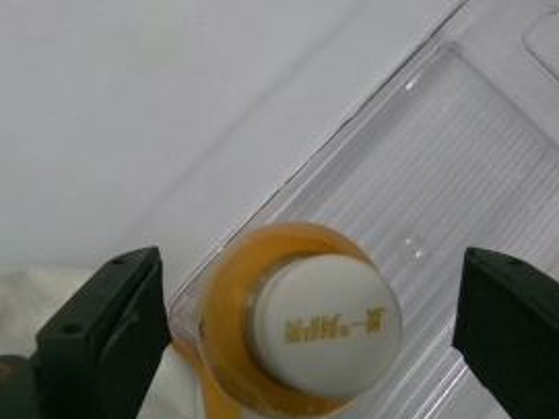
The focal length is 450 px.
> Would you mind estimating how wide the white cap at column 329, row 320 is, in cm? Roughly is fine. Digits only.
3
